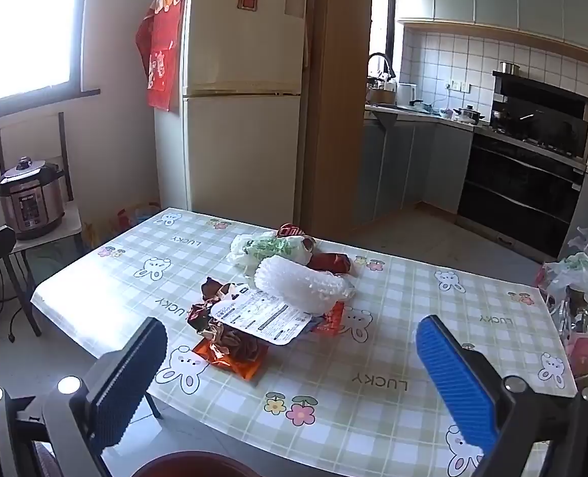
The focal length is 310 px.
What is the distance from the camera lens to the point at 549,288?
1.126 m

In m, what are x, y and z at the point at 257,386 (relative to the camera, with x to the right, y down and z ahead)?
(-0.055, 0.228, 0.437)

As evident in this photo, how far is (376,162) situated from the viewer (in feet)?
5.709

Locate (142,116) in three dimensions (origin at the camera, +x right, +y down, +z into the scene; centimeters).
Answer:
(-74.5, -59.6, 131.5)

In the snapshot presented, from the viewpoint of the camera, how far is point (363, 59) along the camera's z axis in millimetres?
1201

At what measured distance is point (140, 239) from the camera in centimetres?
81.6

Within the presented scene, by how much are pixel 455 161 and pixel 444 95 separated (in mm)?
847

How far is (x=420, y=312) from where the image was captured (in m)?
0.609

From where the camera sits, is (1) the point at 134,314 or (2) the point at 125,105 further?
(2) the point at 125,105

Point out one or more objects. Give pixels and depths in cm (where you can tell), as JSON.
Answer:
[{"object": "white-green plastic bag", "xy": [264, 248]}, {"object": "pressure cooker", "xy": [32, 203], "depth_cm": 80.8}, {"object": "printed white wrapper", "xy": [262, 316], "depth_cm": 45.7}, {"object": "cream fridge", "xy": [241, 87], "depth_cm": 95.9}, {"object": "orange packet", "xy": [227, 360], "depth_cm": 45.9}]

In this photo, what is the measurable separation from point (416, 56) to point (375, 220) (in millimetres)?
1847

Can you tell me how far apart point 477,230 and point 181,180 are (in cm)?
209.6

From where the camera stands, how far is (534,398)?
0.193 ft

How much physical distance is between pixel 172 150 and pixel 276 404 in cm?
99.2

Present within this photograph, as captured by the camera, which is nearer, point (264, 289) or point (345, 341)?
point (264, 289)

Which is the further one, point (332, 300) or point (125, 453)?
point (125, 453)

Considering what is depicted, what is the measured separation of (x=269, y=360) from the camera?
488mm

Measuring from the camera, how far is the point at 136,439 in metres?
0.709
